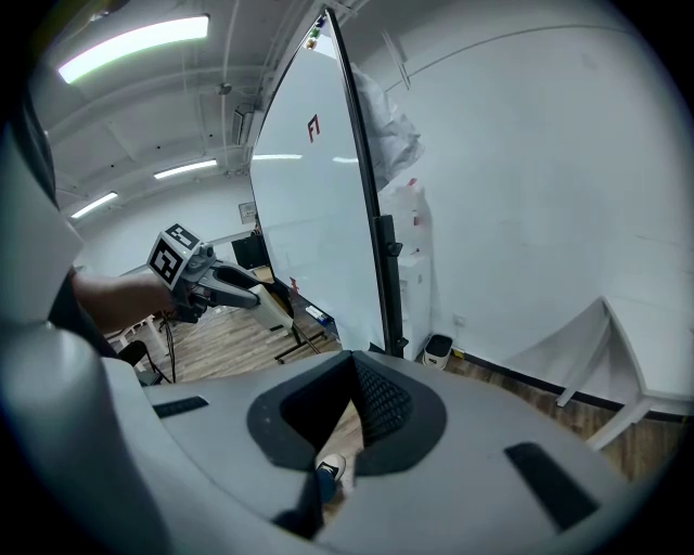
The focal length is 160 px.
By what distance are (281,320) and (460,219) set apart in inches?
42.50

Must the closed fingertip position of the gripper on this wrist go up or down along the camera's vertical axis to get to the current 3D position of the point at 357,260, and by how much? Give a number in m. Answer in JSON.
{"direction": "up", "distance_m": 0.081}

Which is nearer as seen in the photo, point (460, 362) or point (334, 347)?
point (460, 362)

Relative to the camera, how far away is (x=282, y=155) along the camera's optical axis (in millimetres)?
493

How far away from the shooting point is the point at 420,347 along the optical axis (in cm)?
127.7

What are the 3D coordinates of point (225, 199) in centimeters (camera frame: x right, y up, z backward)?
(-332.1, 194.4, -347.8)

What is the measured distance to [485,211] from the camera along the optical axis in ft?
2.44

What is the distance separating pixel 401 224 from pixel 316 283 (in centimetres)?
74.0

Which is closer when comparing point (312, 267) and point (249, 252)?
point (312, 267)

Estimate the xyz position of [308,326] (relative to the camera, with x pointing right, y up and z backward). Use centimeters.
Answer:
(-53.4, -67.4, -197.3)

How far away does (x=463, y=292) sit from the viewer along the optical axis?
3.275ft

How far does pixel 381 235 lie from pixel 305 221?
1.058 ft

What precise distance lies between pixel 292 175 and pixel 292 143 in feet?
0.33

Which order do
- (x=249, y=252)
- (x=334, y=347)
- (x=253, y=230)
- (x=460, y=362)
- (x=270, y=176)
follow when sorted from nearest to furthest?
(x=270, y=176)
(x=460, y=362)
(x=334, y=347)
(x=249, y=252)
(x=253, y=230)

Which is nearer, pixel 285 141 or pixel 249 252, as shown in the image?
pixel 285 141

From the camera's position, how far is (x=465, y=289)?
982 mm

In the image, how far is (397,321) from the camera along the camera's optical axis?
12.65 inches

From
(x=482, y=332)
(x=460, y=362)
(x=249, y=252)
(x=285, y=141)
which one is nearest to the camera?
(x=285, y=141)

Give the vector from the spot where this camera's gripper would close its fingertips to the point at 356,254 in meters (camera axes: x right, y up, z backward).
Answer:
(0.019, 0.095, -0.245)

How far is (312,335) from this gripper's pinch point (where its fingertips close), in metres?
1.86

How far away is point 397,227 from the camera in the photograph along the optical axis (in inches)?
41.38

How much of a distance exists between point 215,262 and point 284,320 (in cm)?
17.3

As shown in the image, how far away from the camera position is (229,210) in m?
3.60

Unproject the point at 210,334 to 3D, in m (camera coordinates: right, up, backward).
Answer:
(-2.283, -0.996, -2.097)

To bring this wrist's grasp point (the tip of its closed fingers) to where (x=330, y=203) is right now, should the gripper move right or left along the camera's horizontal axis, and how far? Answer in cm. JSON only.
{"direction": "left", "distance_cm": 4.1}

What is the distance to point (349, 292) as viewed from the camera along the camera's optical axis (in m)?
0.42

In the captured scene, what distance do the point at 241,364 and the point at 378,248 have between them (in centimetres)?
205.5
